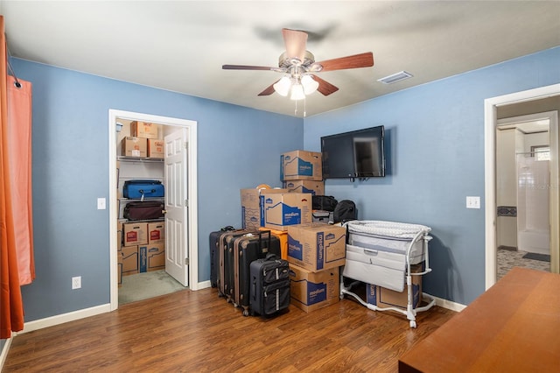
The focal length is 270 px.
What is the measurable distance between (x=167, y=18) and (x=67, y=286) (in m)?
2.63

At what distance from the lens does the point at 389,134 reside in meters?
3.44

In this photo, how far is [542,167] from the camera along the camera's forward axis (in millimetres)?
4305

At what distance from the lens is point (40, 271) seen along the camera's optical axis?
2520 millimetres

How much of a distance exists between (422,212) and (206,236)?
2.66m

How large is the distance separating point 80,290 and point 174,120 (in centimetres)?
206

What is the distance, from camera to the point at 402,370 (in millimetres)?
602

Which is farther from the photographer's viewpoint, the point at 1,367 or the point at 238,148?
the point at 238,148

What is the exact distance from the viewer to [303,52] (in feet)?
6.21

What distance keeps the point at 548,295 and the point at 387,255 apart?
1.68m

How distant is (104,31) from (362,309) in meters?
3.43

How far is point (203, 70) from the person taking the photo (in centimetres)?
270

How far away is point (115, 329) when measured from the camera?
2523 mm

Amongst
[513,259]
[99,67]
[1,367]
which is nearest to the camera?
[1,367]

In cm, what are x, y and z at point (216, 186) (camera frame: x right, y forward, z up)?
(-85, 365, -1)

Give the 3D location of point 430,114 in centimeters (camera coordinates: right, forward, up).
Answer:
(171, 307, 82)

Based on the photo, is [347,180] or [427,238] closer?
[427,238]

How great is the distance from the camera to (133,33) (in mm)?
2055

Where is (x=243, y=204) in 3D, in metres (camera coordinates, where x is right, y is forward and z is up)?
(-0.51, 3.82, -0.25)

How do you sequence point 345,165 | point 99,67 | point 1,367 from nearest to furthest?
point 1,367 < point 99,67 < point 345,165

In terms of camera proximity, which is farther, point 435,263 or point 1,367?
point 435,263

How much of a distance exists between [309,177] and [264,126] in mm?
1031

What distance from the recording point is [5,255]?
1746 millimetres
